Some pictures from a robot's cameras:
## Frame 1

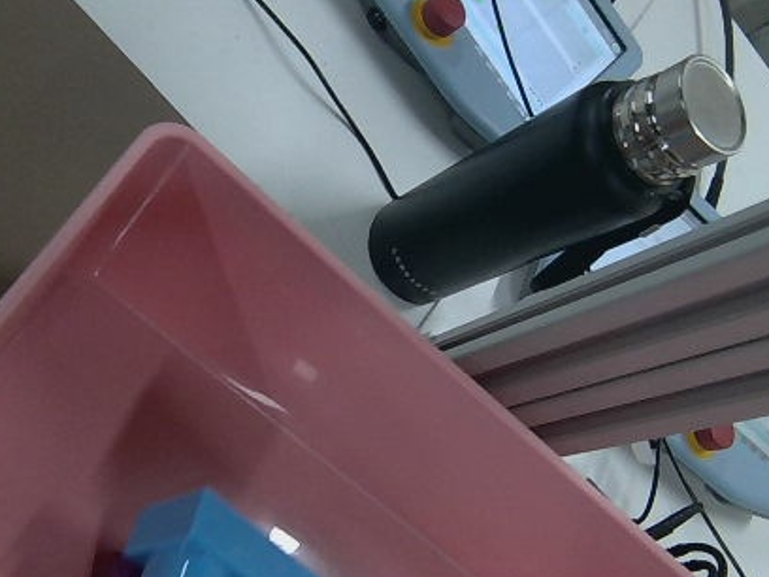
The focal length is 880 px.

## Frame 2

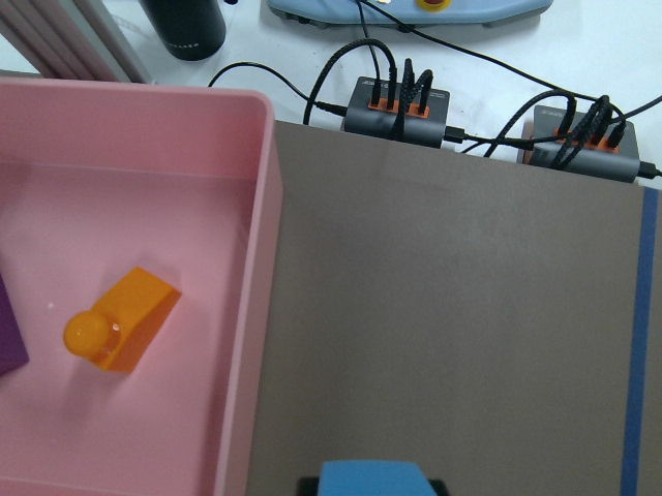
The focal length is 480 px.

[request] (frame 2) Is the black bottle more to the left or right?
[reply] Left
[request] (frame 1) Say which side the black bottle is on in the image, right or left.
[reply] Right
